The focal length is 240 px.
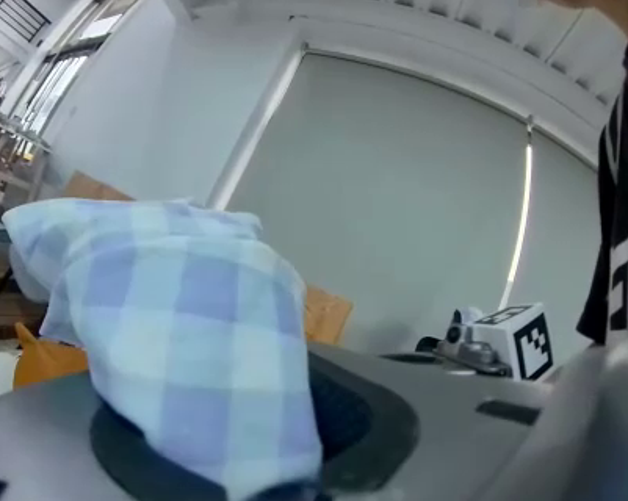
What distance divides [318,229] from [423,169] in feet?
2.419

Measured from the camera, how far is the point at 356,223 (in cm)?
133.3

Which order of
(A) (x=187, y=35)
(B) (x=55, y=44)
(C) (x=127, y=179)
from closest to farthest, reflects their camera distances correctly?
(C) (x=127, y=179), (A) (x=187, y=35), (B) (x=55, y=44)

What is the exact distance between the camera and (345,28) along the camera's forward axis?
1306 mm

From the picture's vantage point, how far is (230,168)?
1.235 meters

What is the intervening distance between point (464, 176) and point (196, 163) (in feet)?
5.337

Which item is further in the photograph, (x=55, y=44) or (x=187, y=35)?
(x=55, y=44)

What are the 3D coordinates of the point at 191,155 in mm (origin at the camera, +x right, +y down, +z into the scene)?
(-700, -558, 1177)

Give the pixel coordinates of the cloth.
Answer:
[182, 335]

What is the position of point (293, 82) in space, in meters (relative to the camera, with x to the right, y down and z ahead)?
(-0.086, -1.193, 1.439)

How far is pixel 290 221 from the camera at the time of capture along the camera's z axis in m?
1.324

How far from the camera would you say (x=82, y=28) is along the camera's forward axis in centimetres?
190.4

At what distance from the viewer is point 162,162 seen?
117.3 cm

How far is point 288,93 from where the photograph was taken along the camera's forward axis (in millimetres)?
1427

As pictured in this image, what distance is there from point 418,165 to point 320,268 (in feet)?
2.811

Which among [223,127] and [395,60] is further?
[395,60]

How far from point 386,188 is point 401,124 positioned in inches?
18.58

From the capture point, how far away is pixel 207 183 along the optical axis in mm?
1156
